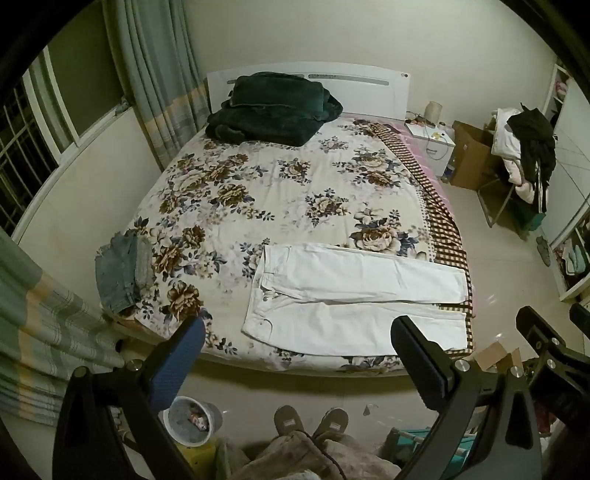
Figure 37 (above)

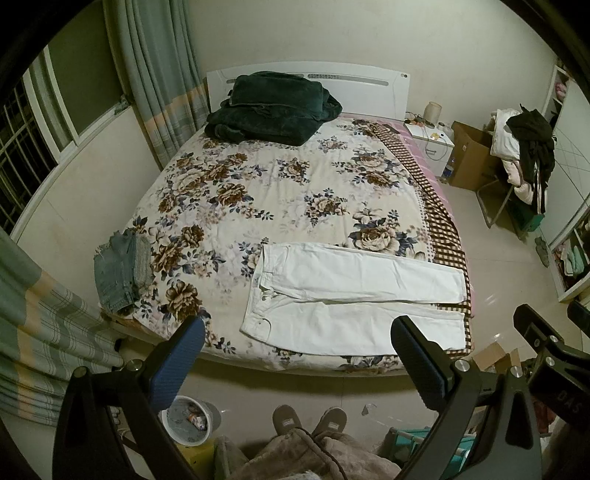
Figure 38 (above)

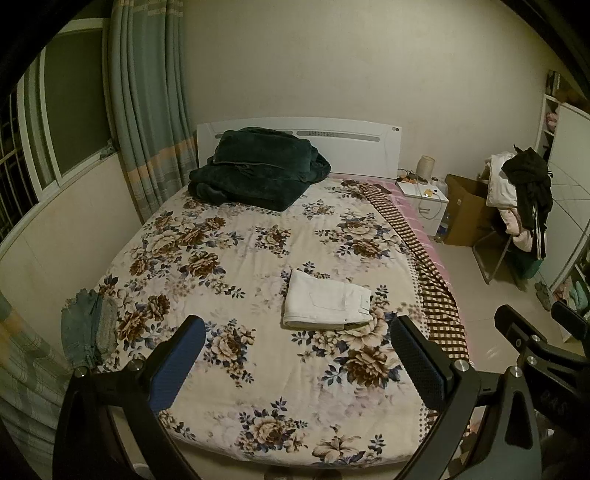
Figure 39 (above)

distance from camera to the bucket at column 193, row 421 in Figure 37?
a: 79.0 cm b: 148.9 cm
a
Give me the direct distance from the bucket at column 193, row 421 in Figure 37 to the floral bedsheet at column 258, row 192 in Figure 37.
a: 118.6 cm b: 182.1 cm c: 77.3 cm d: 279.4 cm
a
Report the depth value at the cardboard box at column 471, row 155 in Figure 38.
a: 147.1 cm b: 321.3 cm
a
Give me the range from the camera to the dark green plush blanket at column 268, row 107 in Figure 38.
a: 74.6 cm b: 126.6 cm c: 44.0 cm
b
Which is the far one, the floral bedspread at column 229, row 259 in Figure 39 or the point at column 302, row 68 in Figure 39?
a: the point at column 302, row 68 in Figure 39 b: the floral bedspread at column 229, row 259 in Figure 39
a
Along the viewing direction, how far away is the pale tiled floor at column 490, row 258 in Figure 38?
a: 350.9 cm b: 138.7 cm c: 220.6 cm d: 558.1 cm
b
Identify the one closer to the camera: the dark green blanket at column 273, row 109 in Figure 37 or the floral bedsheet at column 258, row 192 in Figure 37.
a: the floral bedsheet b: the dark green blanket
a
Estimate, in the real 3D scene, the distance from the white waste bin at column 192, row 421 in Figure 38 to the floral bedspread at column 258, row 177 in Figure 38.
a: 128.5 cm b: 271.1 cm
a
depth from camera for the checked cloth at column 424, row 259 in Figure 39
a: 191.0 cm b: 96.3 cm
b
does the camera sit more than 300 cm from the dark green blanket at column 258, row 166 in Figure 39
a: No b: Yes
a
